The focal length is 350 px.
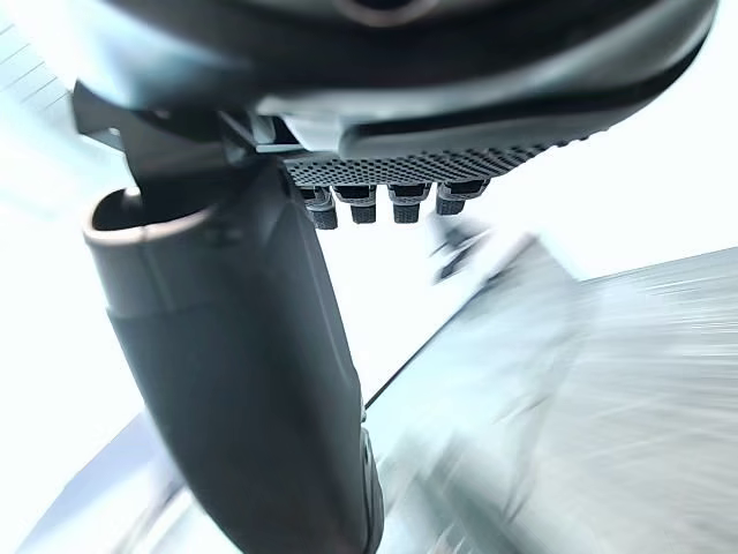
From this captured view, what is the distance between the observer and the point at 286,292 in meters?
0.059

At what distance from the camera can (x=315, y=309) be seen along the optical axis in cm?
6.5

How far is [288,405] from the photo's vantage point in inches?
2.47

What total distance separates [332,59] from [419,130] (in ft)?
0.070

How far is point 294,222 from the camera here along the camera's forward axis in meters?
0.064

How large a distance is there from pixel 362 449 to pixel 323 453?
0.016 m

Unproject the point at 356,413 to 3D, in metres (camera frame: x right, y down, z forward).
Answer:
(-0.005, 0.029, 0.078)

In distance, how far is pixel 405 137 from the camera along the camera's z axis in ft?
0.217

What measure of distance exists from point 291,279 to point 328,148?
0.029 m

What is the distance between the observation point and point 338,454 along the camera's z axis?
0.071m

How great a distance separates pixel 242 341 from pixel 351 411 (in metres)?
0.030

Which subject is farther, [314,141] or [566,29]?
[314,141]

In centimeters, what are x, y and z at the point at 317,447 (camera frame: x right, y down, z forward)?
(-1.2, 3.2, 6.8)

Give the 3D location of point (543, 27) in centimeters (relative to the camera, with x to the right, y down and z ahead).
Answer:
(2.1, -3.2, 4.4)

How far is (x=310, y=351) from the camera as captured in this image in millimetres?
64

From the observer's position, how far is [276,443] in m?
0.064

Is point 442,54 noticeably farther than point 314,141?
No

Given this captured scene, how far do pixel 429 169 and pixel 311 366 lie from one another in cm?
5.6

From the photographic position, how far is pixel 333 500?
0.072 m

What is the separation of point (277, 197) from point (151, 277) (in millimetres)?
23

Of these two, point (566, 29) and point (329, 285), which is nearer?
point (566, 29)
